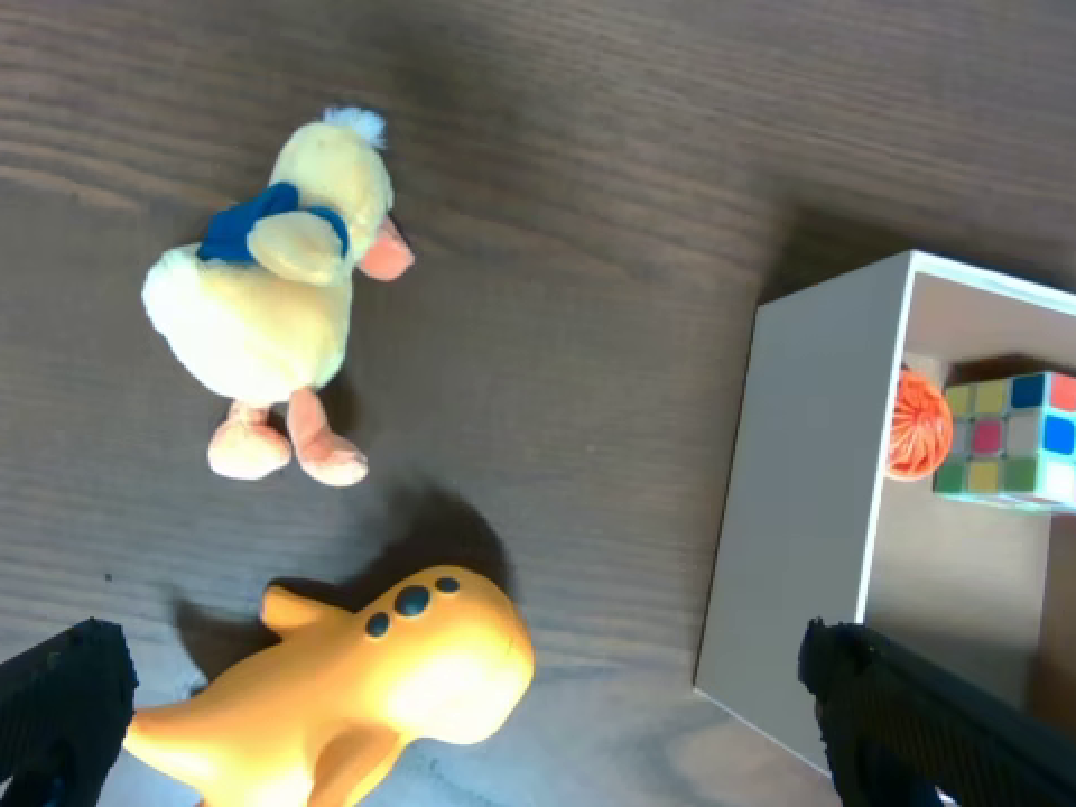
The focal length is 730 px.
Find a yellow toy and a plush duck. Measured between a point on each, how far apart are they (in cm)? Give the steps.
Yellow toy: pixel (406, 671), depth ≈ 25.8 cm
Plush duck: pixel (247, 290), depth ≈ 25.8 cm
Offset in the image plane ≈ 14.6 cm
Depth offset = 25.8 − 25.8 = 0.0 cm
Total distance = √(offset in the image plane² + depth offset²) = √(14.6² + 0.0²) = 14.6 cm
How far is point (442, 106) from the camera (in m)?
0.341
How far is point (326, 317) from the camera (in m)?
0.274
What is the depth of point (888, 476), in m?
0.334
